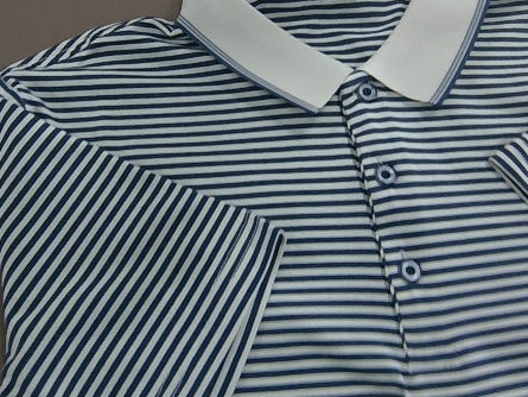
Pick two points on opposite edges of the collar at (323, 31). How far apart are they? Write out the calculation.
True span ≈ 16.7 cm
Edges: (210, 51), (487, 3)
Span in the image = √((487 − 210)² + (51 − 3)²) = 281 px
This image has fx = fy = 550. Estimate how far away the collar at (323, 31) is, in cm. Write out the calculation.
Distance = focal length × true span / span in the image = 550 × 16.7 / 281 = 32.7 cm
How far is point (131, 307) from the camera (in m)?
0.270
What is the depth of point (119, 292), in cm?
27.3
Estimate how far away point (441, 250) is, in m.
0.279
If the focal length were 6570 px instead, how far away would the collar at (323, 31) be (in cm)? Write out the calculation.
Distance = focal length × true span / span in the image = 6570 × 16.7 / 281 = 390.5 cm
